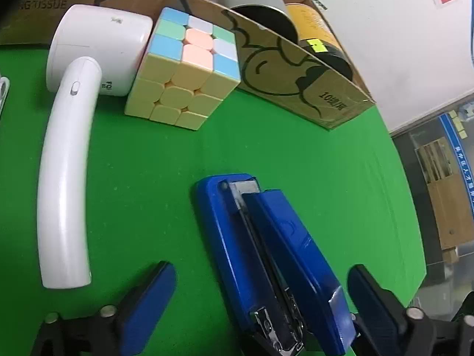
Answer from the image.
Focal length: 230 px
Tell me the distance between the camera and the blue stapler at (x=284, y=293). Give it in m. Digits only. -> 0.141
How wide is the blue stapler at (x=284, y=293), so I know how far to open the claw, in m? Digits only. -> 0.064
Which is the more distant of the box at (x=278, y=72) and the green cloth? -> green cloth
